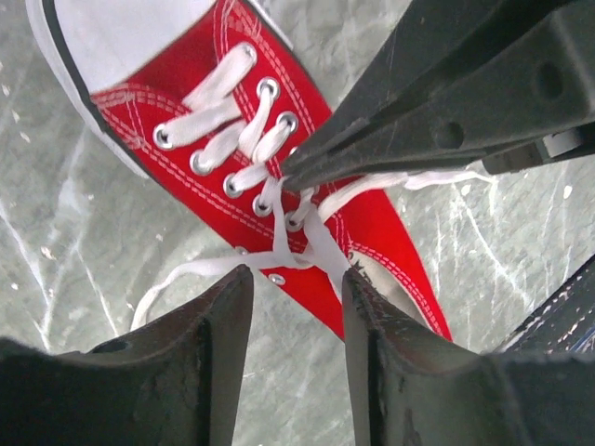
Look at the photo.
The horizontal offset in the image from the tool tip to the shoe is 1.6 inches to the left.
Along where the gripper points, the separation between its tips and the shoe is 2.3 inches.
